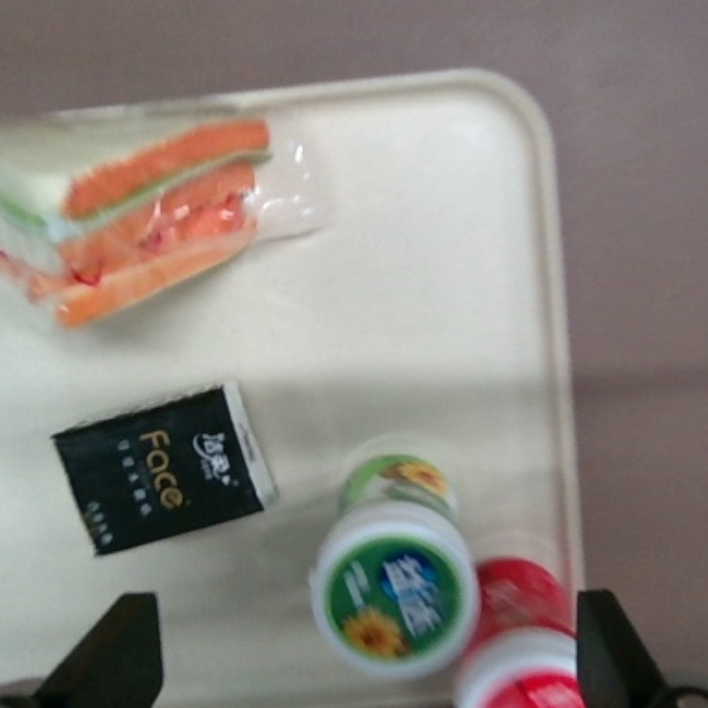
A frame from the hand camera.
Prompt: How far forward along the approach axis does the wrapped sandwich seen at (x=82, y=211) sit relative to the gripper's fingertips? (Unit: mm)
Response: About 54 mm.

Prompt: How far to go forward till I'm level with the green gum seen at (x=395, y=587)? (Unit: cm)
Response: About 7.3 cm.

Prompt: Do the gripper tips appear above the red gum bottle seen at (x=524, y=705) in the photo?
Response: Yes.

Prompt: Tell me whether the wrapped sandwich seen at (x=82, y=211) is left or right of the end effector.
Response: Left.

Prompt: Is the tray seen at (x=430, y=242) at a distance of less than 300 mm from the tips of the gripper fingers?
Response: Yes.

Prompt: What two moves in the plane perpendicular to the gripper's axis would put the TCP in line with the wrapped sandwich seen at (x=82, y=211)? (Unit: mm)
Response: Left: 85 mm, up: 87 mm.

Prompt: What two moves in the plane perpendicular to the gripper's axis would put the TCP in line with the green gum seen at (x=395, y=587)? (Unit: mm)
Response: Right: 2 mm, down: 32 mm.

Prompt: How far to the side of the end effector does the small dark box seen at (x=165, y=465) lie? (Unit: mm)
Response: Left: 91 mm.

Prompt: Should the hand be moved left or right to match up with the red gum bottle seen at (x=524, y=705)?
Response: Right.

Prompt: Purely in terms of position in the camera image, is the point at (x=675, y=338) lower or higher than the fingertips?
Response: Higher.

